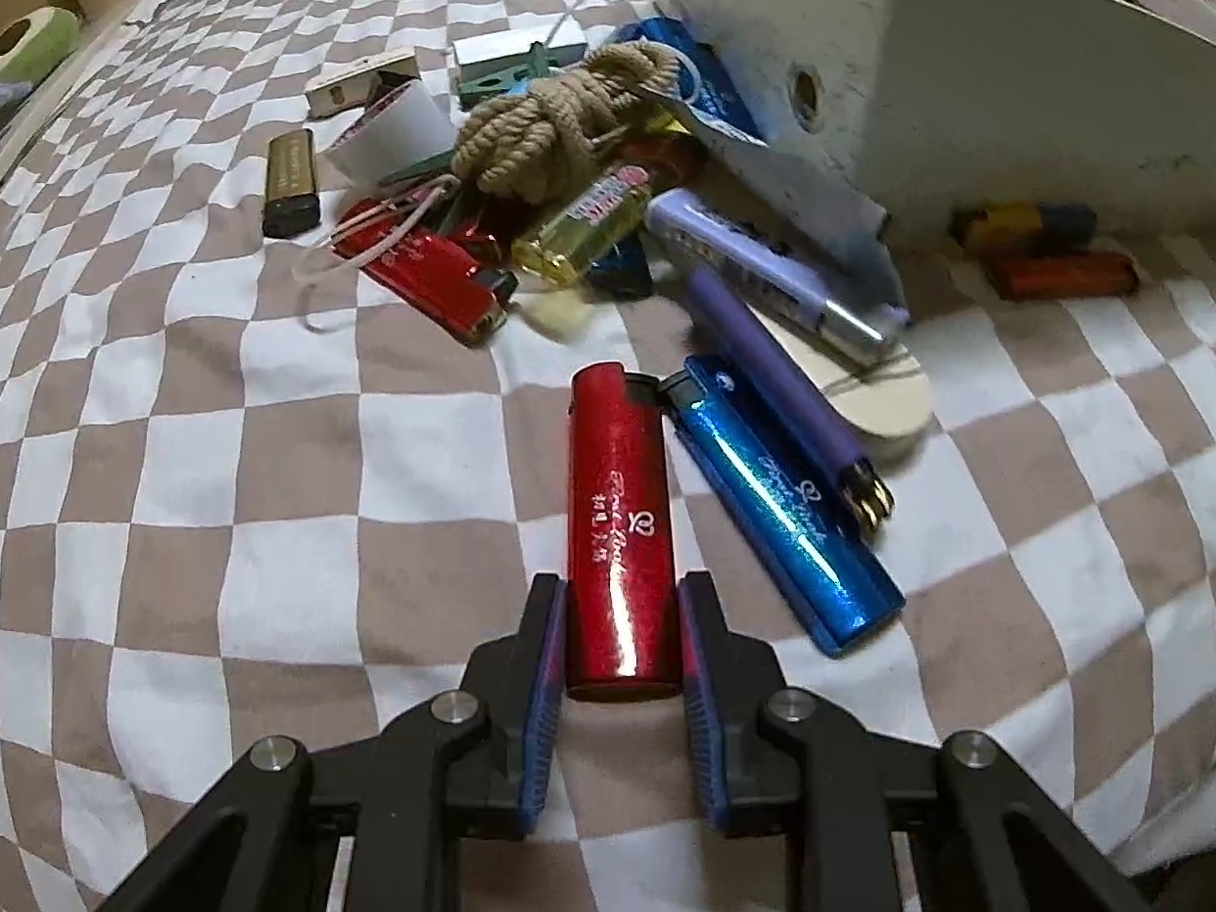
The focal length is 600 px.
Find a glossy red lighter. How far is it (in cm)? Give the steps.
Location: (621, 528)
Endpoints: (567, 532), (672, 532)
Size in the image = 672 - 567 = 105 px
Actual size: about 2.2 cm
Depth = focal length * actual size / size in the image = 600 * 2.2 / 105 = 12.6 cm
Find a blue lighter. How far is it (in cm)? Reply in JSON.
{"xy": [780, 499], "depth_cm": 13.2}
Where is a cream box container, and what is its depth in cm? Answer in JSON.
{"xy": [947, 54], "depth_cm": 11.8}
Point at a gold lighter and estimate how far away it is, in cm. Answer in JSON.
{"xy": [291, 181], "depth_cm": 20.1}
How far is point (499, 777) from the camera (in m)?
0.069
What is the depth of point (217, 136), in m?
0.246
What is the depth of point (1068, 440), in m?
0.144
